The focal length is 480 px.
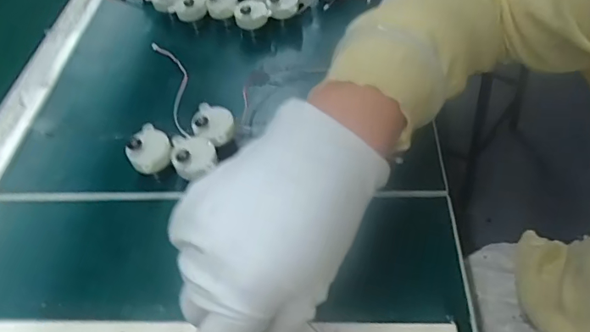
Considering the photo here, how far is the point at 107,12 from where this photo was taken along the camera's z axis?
0.540 meters

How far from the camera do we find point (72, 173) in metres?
0.383

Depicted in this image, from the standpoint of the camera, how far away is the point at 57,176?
1.250 feet

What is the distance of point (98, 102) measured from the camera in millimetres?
433

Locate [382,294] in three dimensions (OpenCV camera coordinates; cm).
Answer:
(5.4, 8.0, 30.3)

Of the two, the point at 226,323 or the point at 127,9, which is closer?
the point at 226,323

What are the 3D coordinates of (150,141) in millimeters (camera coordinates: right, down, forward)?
(-110, -18, 364)

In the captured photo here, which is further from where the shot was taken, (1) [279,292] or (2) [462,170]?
(2) [462,170]

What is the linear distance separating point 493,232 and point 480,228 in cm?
3.2

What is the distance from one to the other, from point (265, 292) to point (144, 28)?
392 mm

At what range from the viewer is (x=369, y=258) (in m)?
0.319

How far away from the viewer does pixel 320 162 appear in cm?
21.7

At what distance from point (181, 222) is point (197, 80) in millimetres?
227

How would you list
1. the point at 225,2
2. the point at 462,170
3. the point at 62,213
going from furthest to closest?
the point at 462,170 > the point at 225,2 > the point at 62,213

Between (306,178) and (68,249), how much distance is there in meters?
0.213

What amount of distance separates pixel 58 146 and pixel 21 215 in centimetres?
6.8

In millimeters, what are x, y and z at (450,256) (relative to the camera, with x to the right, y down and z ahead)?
(100, 58, 315)

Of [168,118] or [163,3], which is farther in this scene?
[163,3]

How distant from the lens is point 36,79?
18.08 inches

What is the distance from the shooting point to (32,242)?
344mm

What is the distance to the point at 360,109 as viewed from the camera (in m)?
0.246

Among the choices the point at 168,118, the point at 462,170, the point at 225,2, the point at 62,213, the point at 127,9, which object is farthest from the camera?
the point at 462,170

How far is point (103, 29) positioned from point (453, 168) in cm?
86.4
